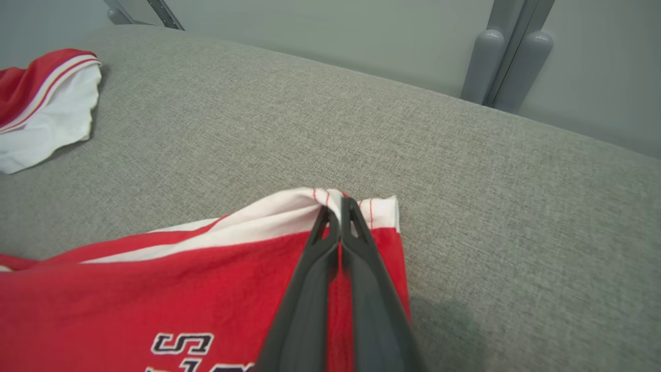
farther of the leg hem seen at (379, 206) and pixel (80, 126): pixel (80, 126)
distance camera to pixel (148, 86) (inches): 8.5
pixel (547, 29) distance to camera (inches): 12.5
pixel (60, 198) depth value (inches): 6.7
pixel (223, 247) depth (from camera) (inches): 5.2
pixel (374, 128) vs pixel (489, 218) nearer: pixel (489, 218)
